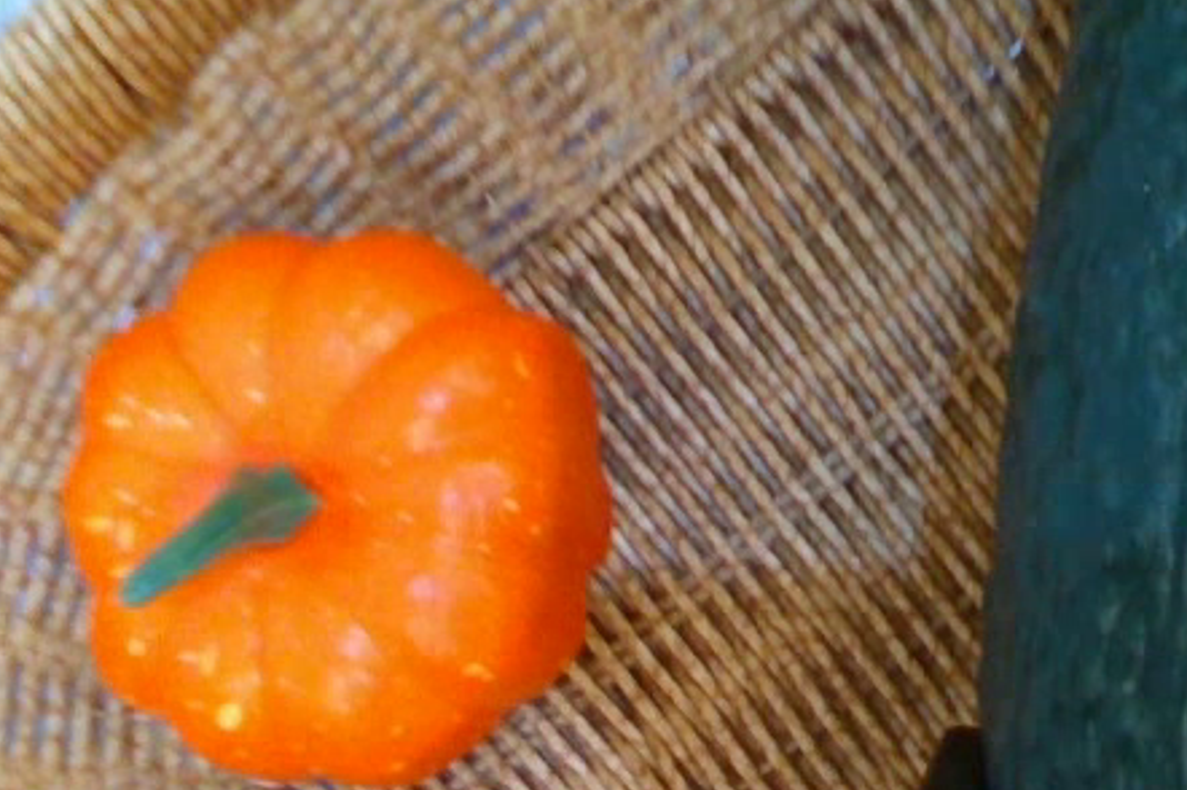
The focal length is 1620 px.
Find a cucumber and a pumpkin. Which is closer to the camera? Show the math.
Cucumber: at (1177, 498), depth ~ 14.9 cm
Pumpkin: at (339, 503), depth ~ 22.1 cm
Compare the depths: 14.9 < 22.1
Closer: cucumber
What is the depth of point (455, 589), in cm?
22.1
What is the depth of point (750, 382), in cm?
26.5
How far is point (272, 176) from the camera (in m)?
0.25
